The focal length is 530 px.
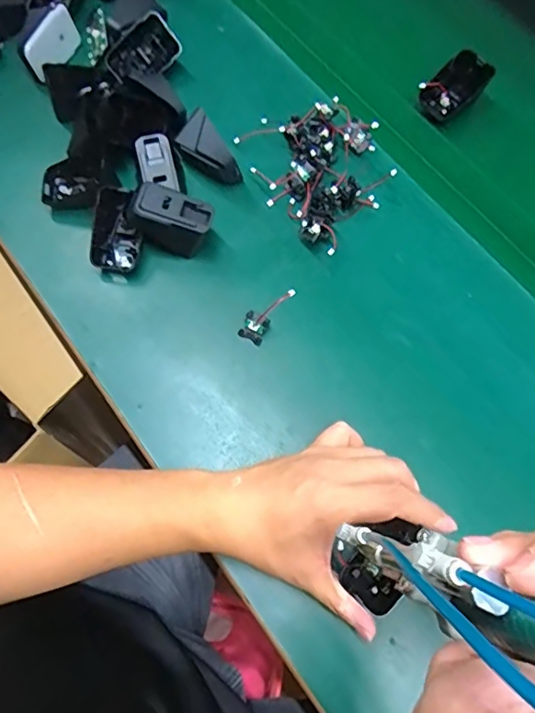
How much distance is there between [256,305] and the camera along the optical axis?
461mm

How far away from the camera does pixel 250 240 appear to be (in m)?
0.484

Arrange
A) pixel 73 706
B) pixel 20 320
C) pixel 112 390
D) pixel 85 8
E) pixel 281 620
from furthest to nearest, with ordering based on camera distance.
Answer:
pixel 20 320, pixel 85 8, pixel 112 390, pixel 281 620, pixel 73 706

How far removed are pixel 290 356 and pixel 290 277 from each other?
70mm

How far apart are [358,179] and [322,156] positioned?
0.138 ft

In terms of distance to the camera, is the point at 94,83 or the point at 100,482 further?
the point at 94,83

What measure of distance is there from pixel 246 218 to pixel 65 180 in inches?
6.77

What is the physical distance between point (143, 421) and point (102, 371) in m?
0.058

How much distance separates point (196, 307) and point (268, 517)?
0.649 feet

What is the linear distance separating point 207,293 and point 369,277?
143 mm

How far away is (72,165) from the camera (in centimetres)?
49.0

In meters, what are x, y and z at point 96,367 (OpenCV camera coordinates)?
(-0.144, 0.009, 0.447)

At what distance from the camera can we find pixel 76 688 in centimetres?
33.7

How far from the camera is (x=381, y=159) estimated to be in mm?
513

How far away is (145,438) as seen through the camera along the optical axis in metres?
0.426

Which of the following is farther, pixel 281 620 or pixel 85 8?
pixel 85 8

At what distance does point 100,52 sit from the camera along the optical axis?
541mm

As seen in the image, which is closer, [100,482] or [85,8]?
[100,482]

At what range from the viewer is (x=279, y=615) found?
1.306ft

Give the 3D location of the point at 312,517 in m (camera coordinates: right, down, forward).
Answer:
(0.028, 0.103, 0.339)

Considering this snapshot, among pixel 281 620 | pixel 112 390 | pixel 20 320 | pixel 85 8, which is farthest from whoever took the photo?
pixel 20 320

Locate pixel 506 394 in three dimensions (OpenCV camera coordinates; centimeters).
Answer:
(19.5, 3.1, 43.2)

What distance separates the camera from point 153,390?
17.18 inches
